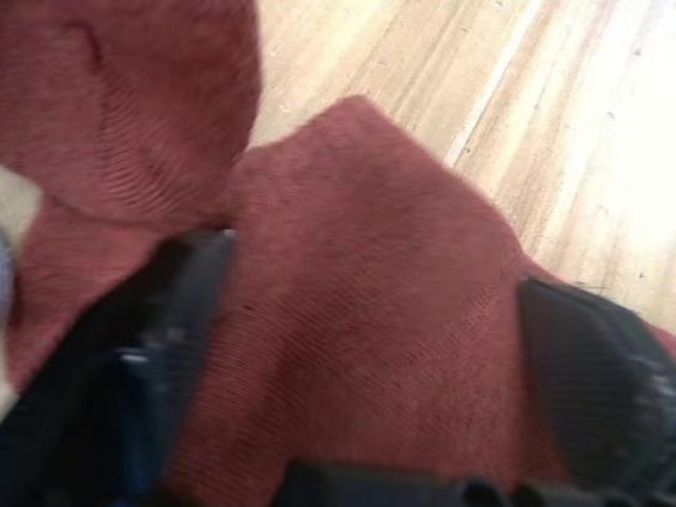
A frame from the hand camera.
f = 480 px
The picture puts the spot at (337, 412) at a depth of 9.2 cm.
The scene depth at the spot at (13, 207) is 10.6 cm.
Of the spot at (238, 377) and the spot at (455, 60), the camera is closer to the spot at (238, 377).
